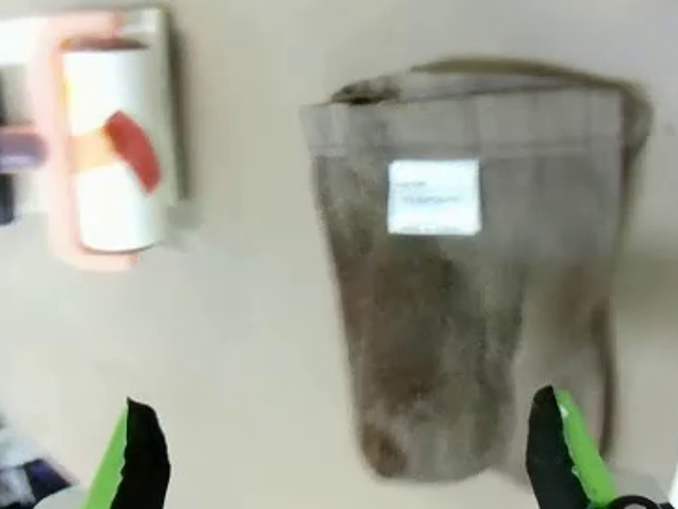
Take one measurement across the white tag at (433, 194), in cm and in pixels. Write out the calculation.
True size ≈ 2.6 cm
Edges: (433, 161), (433, 233)
Size in pixels = 233 - 161 = 72 px
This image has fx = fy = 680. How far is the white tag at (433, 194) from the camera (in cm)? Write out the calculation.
Distance from the camera = focal length · true size / size in pixels = 680 · 2.6 / 72 = 24.6 cm
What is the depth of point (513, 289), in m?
0.233
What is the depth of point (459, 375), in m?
0.253
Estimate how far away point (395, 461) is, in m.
0.280
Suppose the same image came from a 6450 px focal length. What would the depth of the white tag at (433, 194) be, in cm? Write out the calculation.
Distance from the camera = focal length · true size / size in pixels = 6450 · 2.6 / 72 = 232.9 cm
